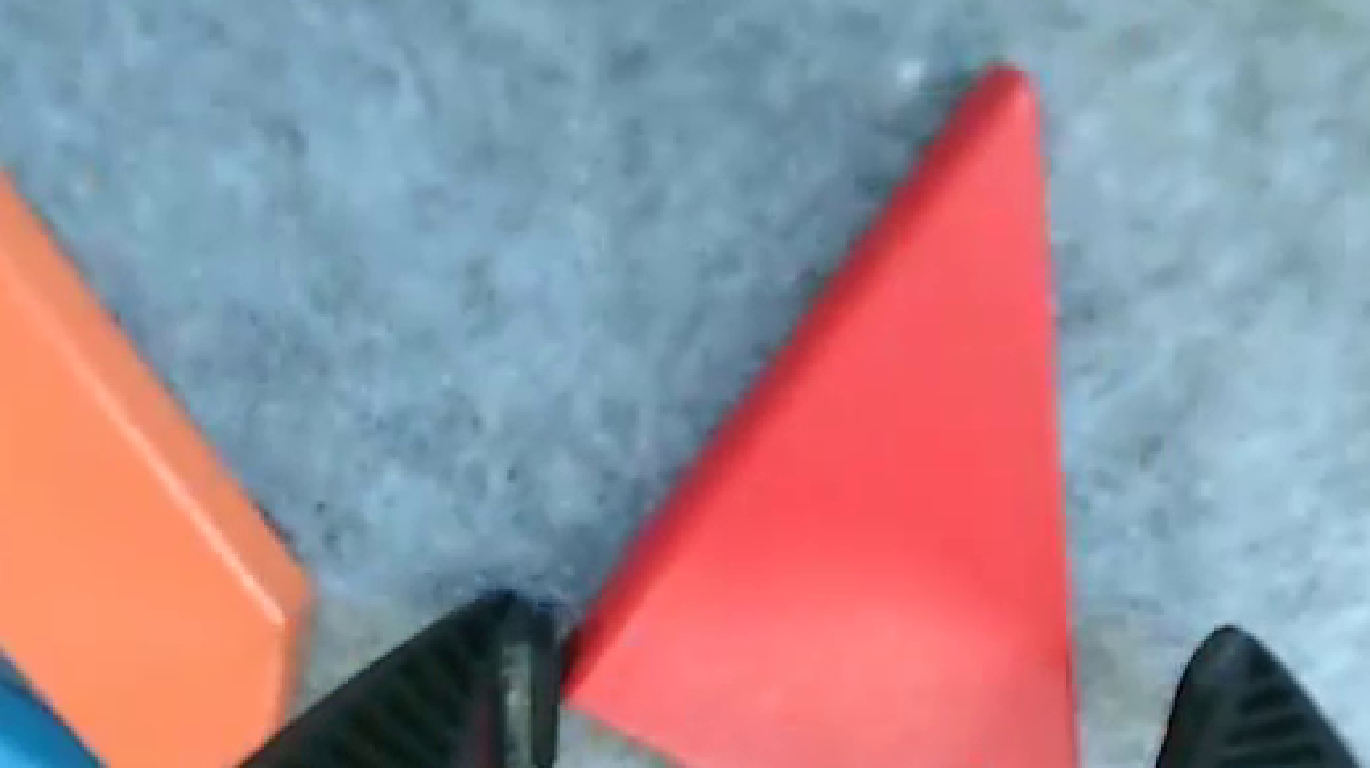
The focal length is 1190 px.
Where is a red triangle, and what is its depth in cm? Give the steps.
Position in the image: (832, 632)
Opposite edges: (635, 544), (1062, 516)
Size in pixels = √((1062 − 635)² + (544 − 516)²) = 428 px
Real size ≈ 3.9 cm
Depth = focal length × real size ÷ size in pixels = 1190 × 3.9 ÷ 428 = 10.8 cm
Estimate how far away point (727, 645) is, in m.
0.111
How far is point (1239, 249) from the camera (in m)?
0.107
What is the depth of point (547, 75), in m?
0.100
